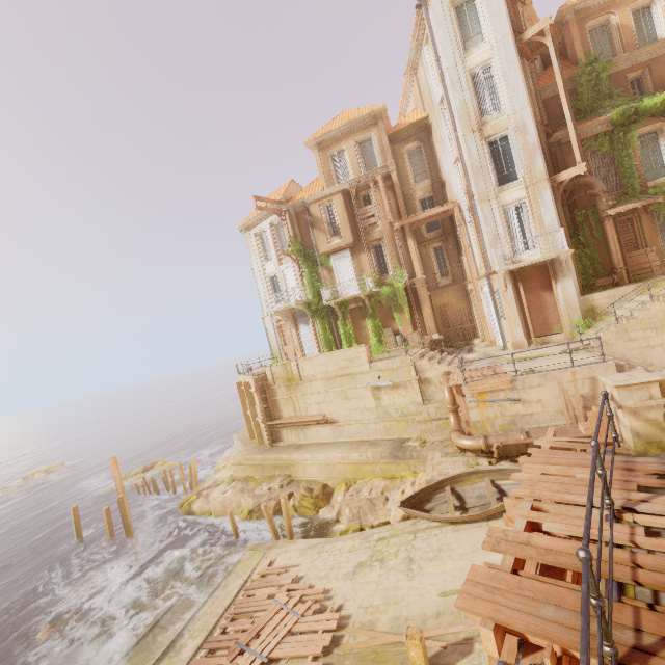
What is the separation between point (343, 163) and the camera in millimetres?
25188

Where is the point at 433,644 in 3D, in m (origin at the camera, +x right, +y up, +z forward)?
(2.51, -7.75, 8.25)

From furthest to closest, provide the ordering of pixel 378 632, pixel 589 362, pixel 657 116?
pixel 657 116, pixel 589 362, pixel 378 632

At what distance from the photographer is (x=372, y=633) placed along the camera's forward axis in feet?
30.7

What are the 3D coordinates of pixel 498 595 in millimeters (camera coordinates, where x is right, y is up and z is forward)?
(1644, -2613, 3299)

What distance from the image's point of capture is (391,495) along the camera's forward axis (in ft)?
53.8

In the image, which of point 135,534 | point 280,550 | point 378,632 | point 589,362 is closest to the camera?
point 378,632

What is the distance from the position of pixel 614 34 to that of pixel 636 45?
1.40 m

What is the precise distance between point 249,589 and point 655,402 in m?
15.2

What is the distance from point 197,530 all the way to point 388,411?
14684 millimetres

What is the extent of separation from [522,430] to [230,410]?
2472 inches

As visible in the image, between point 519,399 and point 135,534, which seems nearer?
point 519,399

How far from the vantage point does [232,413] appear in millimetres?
64688

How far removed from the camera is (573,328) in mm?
17250

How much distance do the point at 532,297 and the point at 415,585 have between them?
15.0 m

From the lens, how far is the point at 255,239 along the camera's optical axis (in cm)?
2959

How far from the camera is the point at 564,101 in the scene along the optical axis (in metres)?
16.9

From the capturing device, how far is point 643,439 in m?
5.18

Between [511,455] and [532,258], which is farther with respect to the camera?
[532,258]

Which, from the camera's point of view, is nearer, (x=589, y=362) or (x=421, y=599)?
(x=421, y=599)

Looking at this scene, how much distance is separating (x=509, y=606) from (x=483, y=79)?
76.3 ft

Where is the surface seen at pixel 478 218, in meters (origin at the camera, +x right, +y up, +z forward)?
(8.27, 6.44, 18.83)

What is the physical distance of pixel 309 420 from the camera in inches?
846
